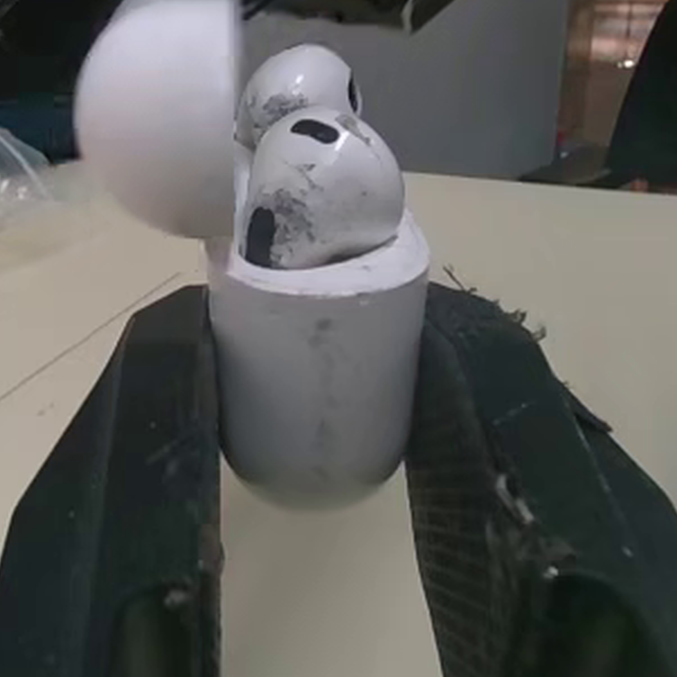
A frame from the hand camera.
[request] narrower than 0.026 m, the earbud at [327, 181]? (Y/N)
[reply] Y
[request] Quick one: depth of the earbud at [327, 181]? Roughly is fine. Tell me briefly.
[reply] Looks like 0.07 m.
